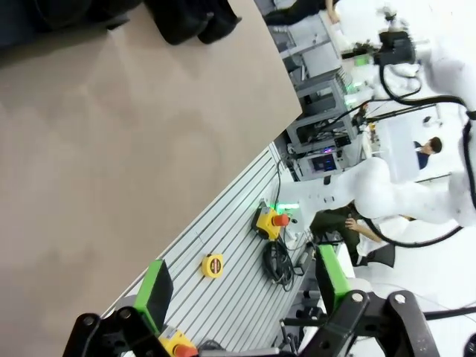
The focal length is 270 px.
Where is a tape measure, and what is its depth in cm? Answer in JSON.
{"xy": [212, 263], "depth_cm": 66.8}
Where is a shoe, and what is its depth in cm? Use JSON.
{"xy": [224, 21], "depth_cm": 52.7}
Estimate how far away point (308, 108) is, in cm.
294.9
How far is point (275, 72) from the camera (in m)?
0.86
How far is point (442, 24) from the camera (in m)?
2.50
